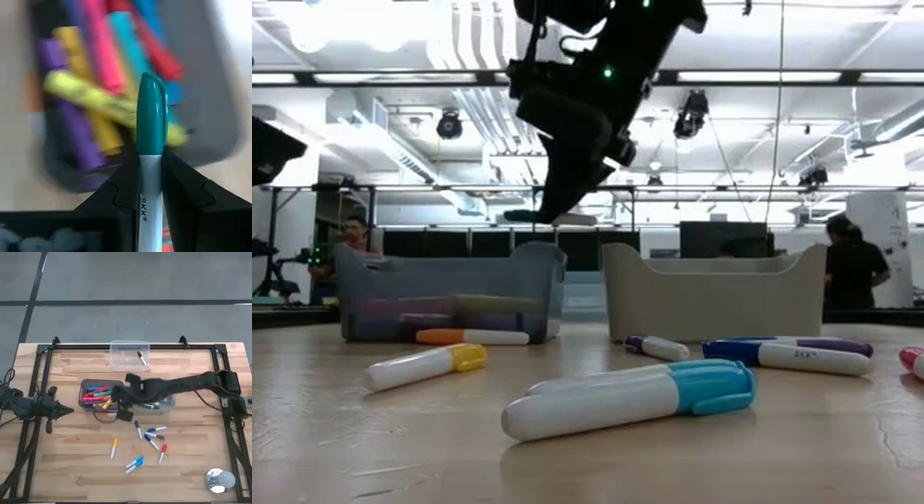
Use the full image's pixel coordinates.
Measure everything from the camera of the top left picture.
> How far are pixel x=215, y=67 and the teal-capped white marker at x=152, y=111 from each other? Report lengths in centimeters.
19.6 centimeters
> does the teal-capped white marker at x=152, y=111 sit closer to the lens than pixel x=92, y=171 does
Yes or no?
yes
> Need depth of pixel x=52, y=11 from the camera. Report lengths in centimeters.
Depth: 22.9 centimeters.
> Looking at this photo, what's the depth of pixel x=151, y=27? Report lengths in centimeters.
I'd estimate 23.7 centimeters.
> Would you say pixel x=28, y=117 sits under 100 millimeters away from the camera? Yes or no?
no
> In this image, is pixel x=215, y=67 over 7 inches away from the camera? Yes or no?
yes
